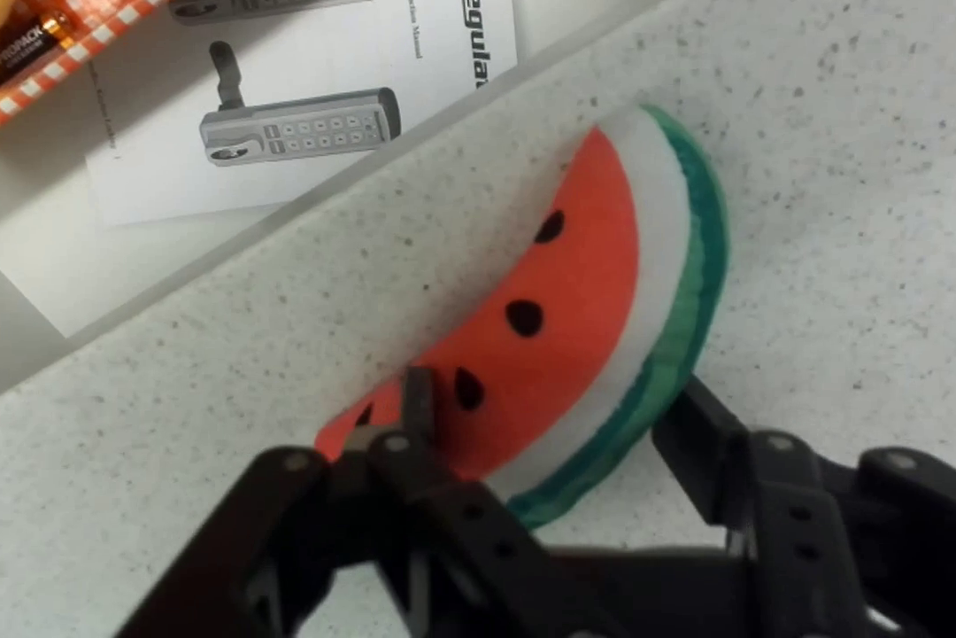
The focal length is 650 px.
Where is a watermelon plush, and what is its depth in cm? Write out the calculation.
Position in the image: (575, 318)
Edges: (520, 261), (681, 386)
Size in the image = √((681 - 520)² + (386 - 261)²) = 204 px
Real size ≈ 4.5 cm
Distance from the camera = focal length · real size / size in the image = 650 · 4.5 / 204 = 14.3 cm
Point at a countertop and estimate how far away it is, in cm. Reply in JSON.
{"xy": [208, 373], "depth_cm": 19.1}
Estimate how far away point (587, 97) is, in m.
0.152
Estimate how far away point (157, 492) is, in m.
0.212
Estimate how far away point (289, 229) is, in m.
0.170
